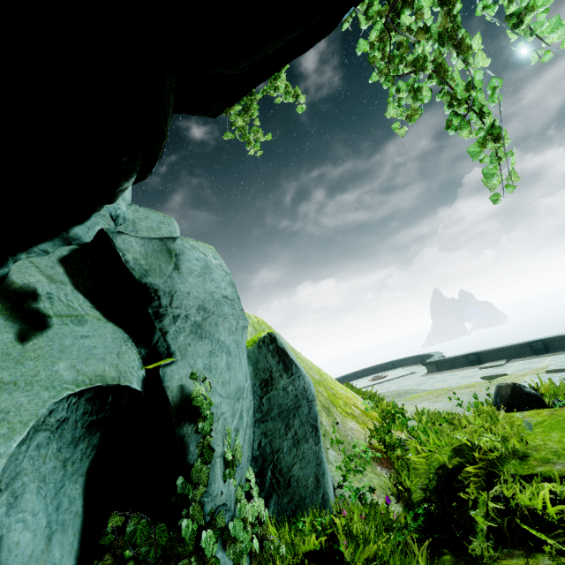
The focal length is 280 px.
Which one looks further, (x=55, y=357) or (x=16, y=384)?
(x=55, y=357)

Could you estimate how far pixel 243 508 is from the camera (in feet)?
10.0

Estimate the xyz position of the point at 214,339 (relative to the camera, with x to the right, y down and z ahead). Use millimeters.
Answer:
(-916, 772, 3832)

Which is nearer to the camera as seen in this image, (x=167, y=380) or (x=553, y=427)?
(x=167, y=380)

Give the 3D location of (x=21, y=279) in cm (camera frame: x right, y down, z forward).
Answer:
(-264, -3, 286)

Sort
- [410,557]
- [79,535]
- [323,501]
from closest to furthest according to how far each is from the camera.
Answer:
[79,535] → [410,557] → [323,501]

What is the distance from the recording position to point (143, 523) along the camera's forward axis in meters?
2.38

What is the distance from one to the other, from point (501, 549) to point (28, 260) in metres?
5.84

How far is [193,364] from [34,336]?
4.95ft

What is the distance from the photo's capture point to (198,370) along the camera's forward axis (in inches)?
132

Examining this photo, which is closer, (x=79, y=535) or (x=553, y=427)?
(x=79, y=535)

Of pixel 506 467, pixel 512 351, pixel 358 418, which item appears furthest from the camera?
pixel 512 351

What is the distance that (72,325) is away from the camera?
9.30 feet

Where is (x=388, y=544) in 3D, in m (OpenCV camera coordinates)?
(1.09, 2.68, 2.89)

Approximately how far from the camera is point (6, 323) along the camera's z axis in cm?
246

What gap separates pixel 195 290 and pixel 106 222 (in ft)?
5.51

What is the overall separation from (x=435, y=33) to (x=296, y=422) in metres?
5.25

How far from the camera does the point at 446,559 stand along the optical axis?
2.97 meters

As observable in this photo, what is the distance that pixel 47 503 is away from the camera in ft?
7.25

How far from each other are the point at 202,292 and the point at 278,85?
330 centimetres

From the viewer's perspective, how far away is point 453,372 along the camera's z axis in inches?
773

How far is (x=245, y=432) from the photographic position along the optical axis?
12.0ft

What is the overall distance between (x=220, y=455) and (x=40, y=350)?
2001mm
